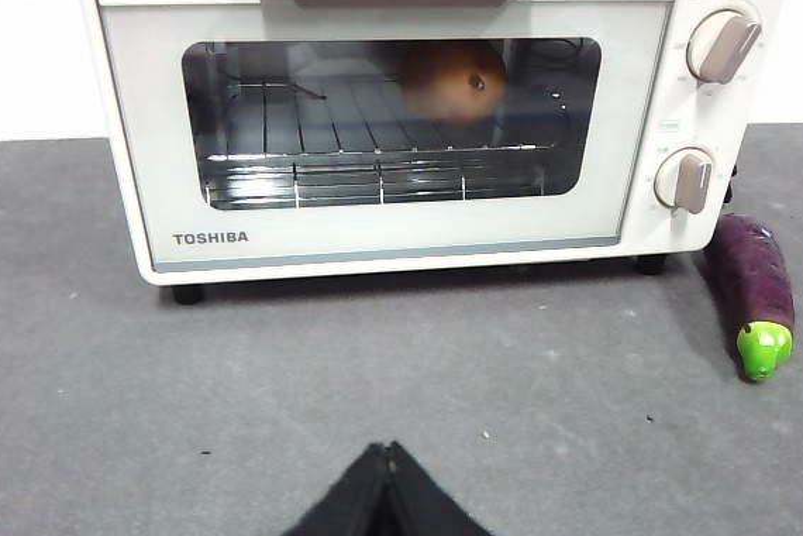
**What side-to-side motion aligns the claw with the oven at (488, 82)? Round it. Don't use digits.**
right: six centimetres

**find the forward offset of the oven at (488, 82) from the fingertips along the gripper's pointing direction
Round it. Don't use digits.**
twenty-seven centimetres

